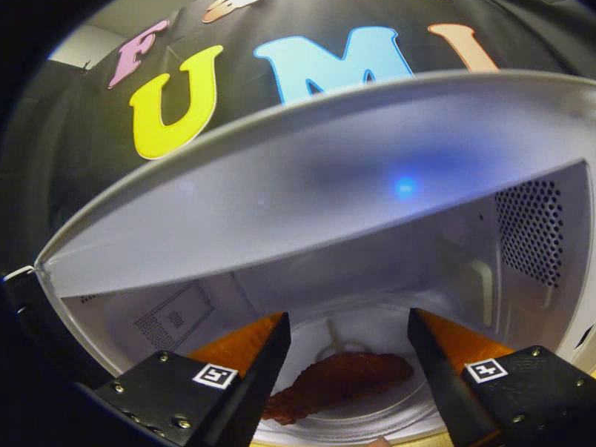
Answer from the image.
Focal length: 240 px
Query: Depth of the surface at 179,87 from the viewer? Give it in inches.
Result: approx. 17.9 inches
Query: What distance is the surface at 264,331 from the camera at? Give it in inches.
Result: approx. 5.1 inches
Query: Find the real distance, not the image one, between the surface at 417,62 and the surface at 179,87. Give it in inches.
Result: approx. 21.7 inches
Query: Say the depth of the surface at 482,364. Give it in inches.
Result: approx. 2.3 inches
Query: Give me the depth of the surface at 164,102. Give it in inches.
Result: approx. 18.2 inches
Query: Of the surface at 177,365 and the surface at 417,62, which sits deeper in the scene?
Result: the surface at 417,62
